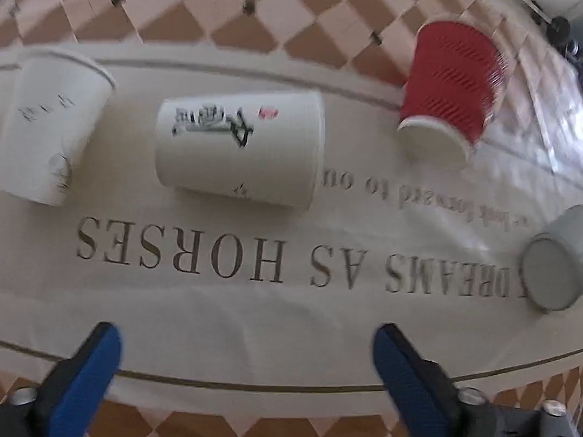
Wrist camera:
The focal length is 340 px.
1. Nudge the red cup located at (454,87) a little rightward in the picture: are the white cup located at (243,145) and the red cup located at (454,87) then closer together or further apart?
further apart
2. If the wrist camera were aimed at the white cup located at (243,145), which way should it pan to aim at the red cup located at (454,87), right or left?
right
